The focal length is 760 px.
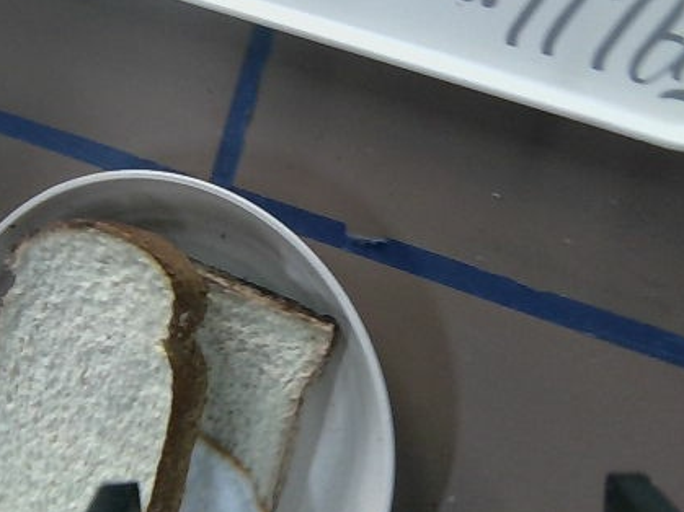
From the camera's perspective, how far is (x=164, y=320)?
26.4 centimetres

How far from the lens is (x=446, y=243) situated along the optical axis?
274mm

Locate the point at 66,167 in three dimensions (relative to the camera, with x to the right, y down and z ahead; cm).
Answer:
(-11.9, -3.8, 32.1)

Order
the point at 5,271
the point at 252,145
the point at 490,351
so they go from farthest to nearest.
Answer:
the point at 5,271 → the point at 252,145 → the point at 490,351

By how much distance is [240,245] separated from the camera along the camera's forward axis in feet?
0.96

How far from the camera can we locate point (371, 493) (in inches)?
10.50

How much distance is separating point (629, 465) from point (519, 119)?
0.12 meters

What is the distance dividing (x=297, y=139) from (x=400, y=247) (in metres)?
0.06

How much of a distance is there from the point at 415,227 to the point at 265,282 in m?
0.06

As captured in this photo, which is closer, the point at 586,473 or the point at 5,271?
the point at 586,473

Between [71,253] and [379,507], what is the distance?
146 mm

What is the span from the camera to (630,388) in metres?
0.26

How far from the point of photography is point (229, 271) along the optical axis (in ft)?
0.98

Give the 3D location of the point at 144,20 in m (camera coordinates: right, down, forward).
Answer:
(-0.080, -0.096, 0.302)

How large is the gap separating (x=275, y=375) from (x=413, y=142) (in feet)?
0.32

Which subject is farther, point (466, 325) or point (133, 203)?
point (133, 203)

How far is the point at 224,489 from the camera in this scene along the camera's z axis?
28.2 cm

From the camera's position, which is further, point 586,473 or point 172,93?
point 172,93

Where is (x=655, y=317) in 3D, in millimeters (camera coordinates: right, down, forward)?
(103, 20, 256)

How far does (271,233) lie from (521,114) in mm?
96

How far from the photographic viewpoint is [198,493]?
0.934 ft

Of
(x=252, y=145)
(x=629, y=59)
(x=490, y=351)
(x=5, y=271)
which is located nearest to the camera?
(x=629, y=59)

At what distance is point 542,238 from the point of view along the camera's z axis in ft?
0.87
